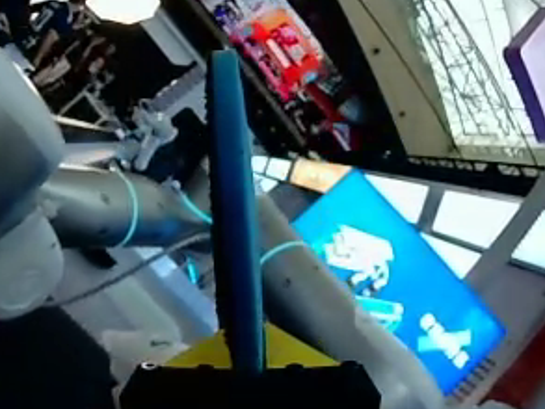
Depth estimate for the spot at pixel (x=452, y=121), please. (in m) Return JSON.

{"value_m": 5.59}

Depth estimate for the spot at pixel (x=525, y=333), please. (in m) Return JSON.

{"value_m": 2.03}

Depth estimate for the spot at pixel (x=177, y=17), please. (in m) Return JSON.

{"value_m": 6.21}

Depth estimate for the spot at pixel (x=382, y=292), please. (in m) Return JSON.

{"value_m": 1.60}

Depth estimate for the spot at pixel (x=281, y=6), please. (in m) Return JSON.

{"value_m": 5.98}

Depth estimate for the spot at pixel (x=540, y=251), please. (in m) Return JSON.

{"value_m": 2.42}

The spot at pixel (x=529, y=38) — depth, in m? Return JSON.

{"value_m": 1.61}

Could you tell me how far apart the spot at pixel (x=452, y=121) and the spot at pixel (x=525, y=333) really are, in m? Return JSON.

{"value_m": 4.30}

